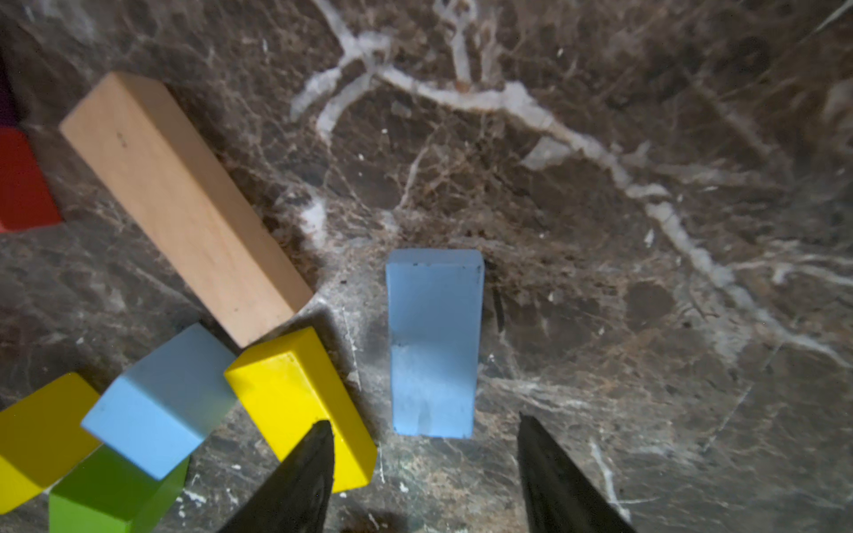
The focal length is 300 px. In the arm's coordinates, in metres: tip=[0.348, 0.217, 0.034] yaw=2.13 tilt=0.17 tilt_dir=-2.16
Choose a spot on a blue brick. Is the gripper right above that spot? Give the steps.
Blue brick: at (434, 341)
Where the gripper would land: (428, 416)
Gap right in the image ≈ 0.002 m
Gap up in the image ≈ 0.027 m
Image right, in the arm's axes = (cos(yaw), sin(yaw)) = (cos(2.13), sin(2.13)) = (-0.531, 0.848)
Image up, in the arm's axes = (-sin(yaw), cos(yaw)) = (-0.848, -0.531)
Move = gap right × image right + gap up × image up = 0.002 × (-0.531, 0.848) + 0.027 × (-0.848, -0.531) = (-0.024, -0.013) m
New position = tip + move = (0.348, 0.217) + (-0.024, -0.013) = (0.324, 0.204) m
Distance to move = √((-0.024)² + (-0.013)²) = 0.027 m
Lined up (within 0.02 m)? 0.027 ≥ 0.02, so no
